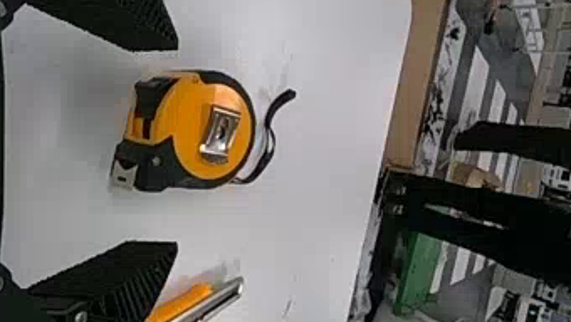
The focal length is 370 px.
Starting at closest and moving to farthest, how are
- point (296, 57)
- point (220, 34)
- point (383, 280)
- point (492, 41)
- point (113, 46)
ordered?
point (113, 46), point (220, 34), point (296, 57), point (383, 280), point (492, 41)

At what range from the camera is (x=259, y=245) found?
1.098 feet

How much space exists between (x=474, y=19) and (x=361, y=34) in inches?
119.40

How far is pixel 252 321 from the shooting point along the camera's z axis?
1.138ft

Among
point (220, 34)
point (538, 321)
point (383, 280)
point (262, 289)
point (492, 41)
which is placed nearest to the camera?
point (220, 34)

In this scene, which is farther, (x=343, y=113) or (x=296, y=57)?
(x=343, y=113)

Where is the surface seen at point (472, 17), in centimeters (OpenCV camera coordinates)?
(152.4, -117.0, 280.6)

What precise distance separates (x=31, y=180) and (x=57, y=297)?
0.248ft

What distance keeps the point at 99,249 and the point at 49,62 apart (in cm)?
11.1

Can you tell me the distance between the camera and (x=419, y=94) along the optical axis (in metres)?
2.104

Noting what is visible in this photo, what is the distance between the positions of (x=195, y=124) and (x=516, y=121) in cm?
567.5

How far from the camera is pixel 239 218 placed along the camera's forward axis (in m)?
0.310

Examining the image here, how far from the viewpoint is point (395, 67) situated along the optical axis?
455 mm

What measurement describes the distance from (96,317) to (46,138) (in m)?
0.098

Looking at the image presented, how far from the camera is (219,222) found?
294 mm

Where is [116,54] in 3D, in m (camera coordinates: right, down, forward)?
(-0.097, -0.062, 0.213)

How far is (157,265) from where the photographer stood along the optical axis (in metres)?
0.198

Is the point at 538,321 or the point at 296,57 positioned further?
the point at 538,321

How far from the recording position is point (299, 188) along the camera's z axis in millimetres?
361

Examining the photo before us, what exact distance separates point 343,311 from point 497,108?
4.270 meters

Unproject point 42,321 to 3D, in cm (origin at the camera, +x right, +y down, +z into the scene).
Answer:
(-8.1, 5.3, 12.9)

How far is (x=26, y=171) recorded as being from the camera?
0.194 metres

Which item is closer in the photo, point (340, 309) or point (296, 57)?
point (296, 57)
